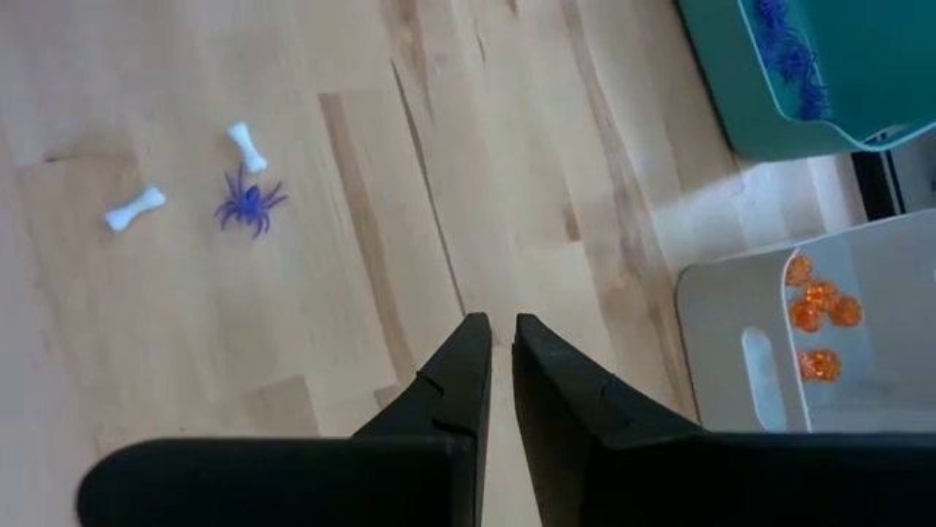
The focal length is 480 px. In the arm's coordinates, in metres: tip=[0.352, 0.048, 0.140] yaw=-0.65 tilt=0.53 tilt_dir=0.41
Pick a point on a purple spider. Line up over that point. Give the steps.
Purple spider: pixel (244, 205)
Going straight down, the gripper lands at: (409, 322)
Error right in the image ~ -0.082 m
Error up in the image ~ 0.057 m
Image right, in the arm's axes = (cos(yaw), sin(yaw)) = (cos(-0.65), sin(-0.65)) = (0.796, -0.605)
Image up, in the arm's axes = (-sin(yaw), cos(yaw)) = (0.605, 0.796)
Move = error right * image right + error up * image up = -0.082 * (0.796, -0.605) + 0.057 * (0.605, 0.796) = (-0.031, 0.095) m
New position = tip + move = (0.352, 0.048) + (-0.031, 0.095) = (0.321, 0.143) m
Length of the move = sqrt((-0.031)**2 + 0.095**2) = 0.100 m
Lined up before the move (within 0.02 m)? 0.100 >= 0.02, so no
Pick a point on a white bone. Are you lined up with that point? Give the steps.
White bone: pixel (255, 163)
Going straight down, the gripper lands at: (409, 322)
Error right in the image ~ -0.078 m
Error up in the image ~ 0.078 m
Image right, in the arm's axes = (cos(yaw), sin(yaw)) = (cos(-0.65), sin(-0.65)) = (0.796, -0.605)
Image up, in the arm's axes = (-sin(yaw), cos(yaw)) = (0.605, 0.796)
Move = error right * image right + error up * image up = -0.078 * (0.796, -0.605) + 0.078 * (0.605, 0.796) = (-0.015, 0.109) m
New position = tip + move = (0.352, 0.048) + (-0.015, 0.109) = (0.337, 0.157) m
Length of the move = sqrt((-0.015)**2 + 0.109**2) = 0.110 m
Lined up (within 0.02 m)? 0.110 >= 0.02, so no
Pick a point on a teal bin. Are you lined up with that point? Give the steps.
Teal bin: pixel (869, 44)
Going straight down, the gripper lands at: (409, 322)
Error right in the image ~ 0.330 m
Error up in the image ~ 0.197 m
Image right, in the arm's axes = (cos(yaw), sin(yaw)) = (cos(-0.65), sin(-0.65)) = (0.796, -0.605)
Image up, in the arm's axes = (-sin(yaw), cos(yaw)) = (0.605, 0.796)
Move = error right * image right + error up * image up = 0.330 * (0.796, -0.605) + 0.197 * (0.605, 0.796) = (0.382, -0.043) m
New position = tip + move = (0.352, 0.048) + (0.382, -0.043) = (0.734, 0.005) m
Length of the move = sqrt(0.382**2 + (-0.043)**2) = 0.384 m
Lined up (within 0.02 m)? 0.384 >= 0.02, so no
